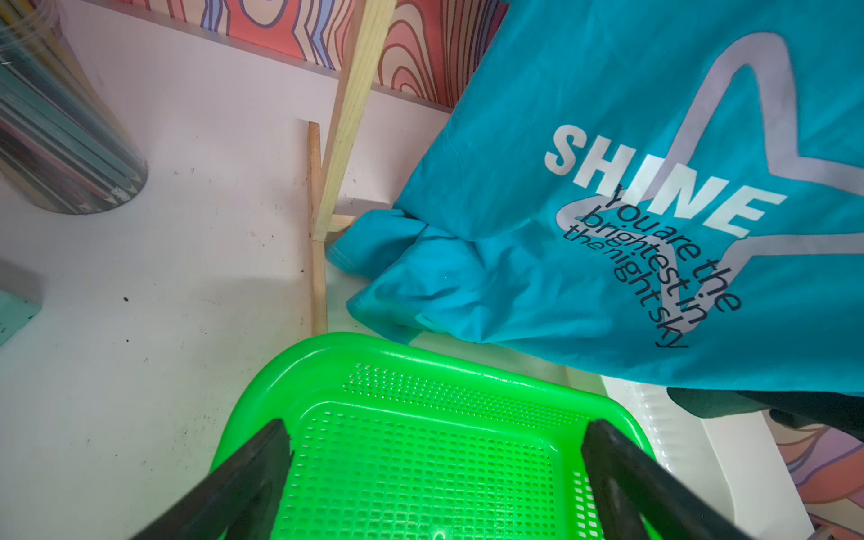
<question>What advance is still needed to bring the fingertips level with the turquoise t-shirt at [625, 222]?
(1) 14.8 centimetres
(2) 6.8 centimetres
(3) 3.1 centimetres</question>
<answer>1</answer>
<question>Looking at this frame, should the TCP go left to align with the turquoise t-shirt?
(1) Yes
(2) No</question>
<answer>2</answer>
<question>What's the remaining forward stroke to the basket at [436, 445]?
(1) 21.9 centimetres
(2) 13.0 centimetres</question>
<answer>2</answer>
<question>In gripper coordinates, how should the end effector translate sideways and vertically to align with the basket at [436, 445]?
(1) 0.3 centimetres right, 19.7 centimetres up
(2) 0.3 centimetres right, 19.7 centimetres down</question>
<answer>2</answer>
